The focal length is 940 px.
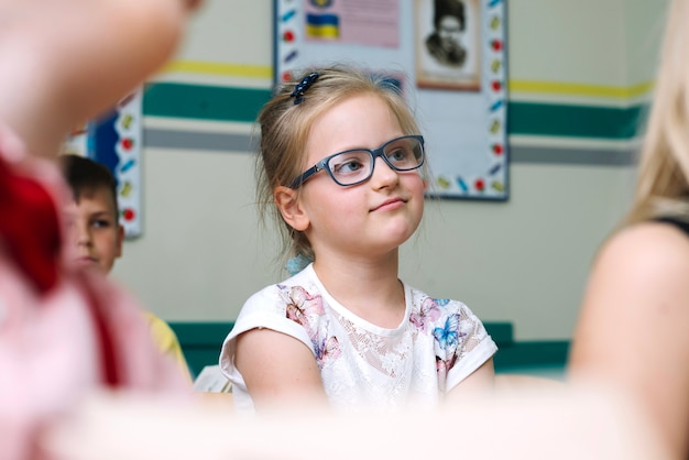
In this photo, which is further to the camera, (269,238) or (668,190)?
(269,238)

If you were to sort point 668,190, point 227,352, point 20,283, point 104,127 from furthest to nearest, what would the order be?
point 104,127
point 227,352
point 668,190
point 20,283

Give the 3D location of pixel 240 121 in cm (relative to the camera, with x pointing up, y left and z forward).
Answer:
(36, 34, 309)

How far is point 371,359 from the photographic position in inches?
62.5

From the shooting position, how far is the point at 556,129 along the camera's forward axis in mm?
3553

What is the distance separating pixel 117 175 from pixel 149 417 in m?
2.72

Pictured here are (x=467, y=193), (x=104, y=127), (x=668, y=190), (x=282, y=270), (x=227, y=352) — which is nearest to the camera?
(x=668, y=190)

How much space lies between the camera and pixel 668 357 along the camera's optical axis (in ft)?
2.37

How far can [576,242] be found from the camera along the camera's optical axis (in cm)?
358

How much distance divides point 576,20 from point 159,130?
1.69 meters

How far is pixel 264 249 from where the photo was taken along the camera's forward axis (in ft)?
9.86

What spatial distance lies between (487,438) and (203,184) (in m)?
2.80

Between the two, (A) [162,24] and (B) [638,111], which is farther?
(B) [638,111]

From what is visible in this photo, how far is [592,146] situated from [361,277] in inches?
85.6

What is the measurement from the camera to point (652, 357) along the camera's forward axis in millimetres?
720

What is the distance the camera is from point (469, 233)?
3.38 meters

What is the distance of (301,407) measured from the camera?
269 millimetres

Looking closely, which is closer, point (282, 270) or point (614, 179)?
point (282, 270)

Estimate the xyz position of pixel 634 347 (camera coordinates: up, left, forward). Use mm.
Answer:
(-90, -222, 722)

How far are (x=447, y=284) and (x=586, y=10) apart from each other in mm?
1224

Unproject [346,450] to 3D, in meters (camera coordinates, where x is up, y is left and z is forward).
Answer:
(-0.06, 0.00, 0.26)

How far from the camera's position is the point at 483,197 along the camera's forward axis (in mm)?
3402

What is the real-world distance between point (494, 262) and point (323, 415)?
3.21m
